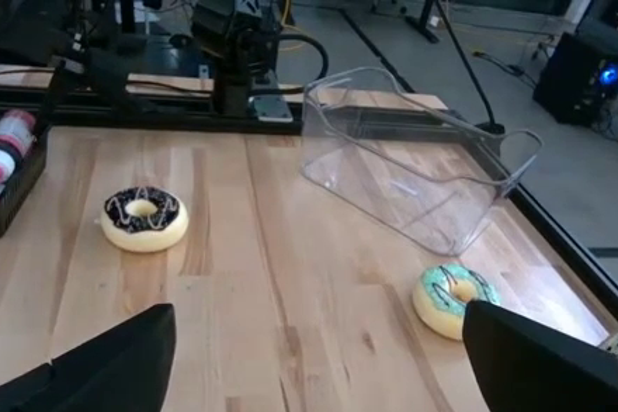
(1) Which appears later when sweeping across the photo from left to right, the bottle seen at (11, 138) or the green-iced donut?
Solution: The green-iced donut.
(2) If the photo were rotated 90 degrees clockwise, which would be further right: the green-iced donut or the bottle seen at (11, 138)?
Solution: The bottle.
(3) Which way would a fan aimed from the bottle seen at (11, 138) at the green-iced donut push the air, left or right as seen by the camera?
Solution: Right.
